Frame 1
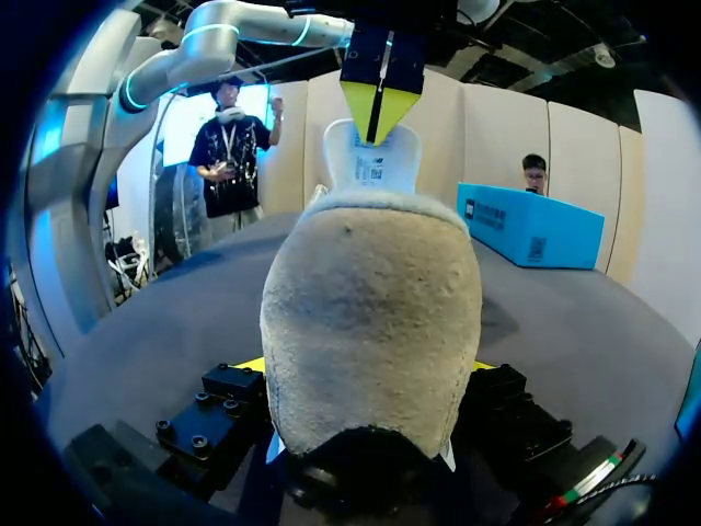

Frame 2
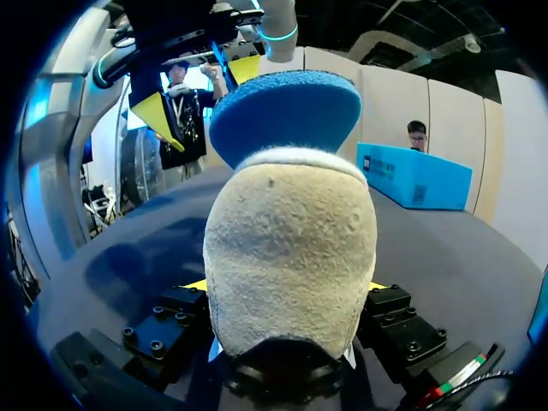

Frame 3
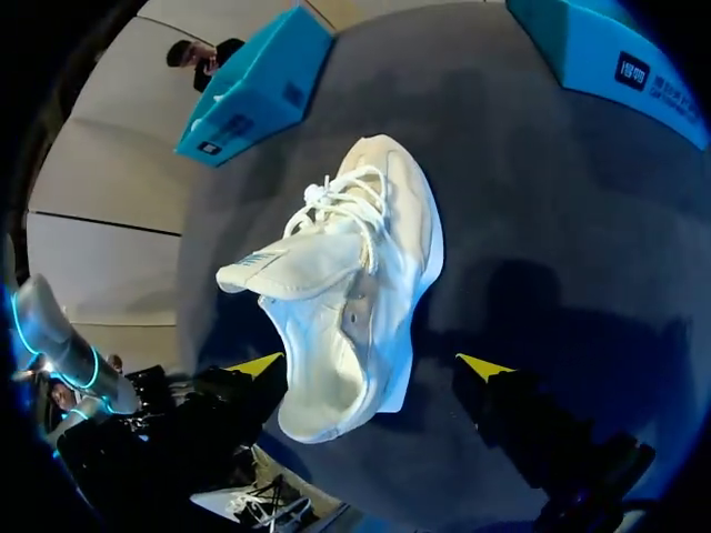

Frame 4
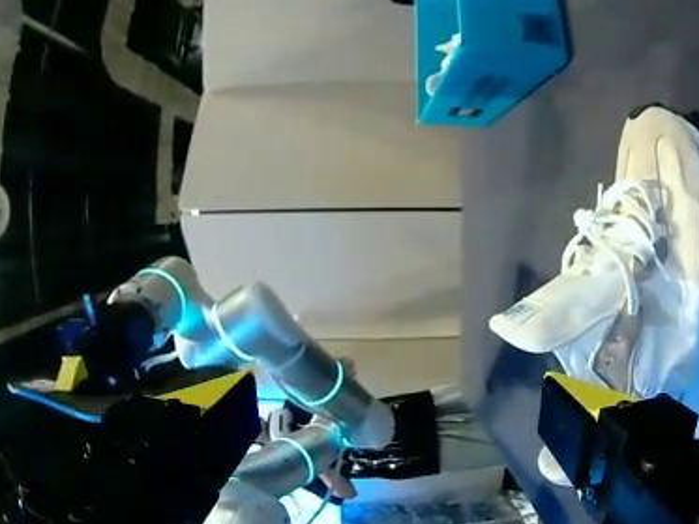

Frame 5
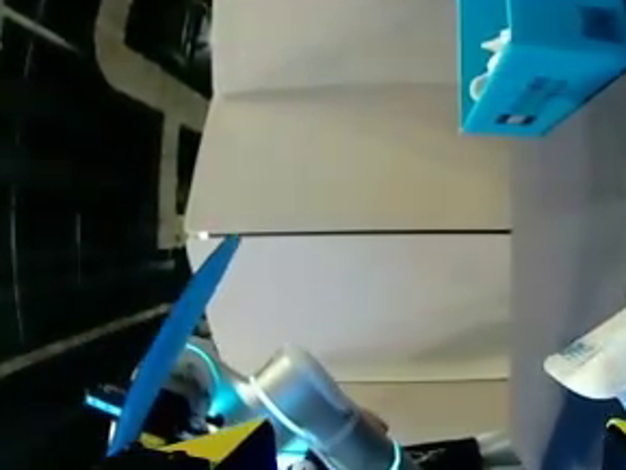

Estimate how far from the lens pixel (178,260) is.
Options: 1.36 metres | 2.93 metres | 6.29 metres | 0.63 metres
6.29 metres
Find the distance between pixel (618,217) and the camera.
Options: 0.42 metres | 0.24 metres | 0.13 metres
0.42 metres
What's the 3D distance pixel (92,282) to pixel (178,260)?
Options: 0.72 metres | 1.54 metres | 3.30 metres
1.54 metres
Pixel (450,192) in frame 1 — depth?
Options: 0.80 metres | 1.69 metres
1.69 metres
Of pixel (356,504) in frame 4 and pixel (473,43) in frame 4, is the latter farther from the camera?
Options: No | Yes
No
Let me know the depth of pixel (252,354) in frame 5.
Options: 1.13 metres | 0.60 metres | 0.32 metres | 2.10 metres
2.10 metres
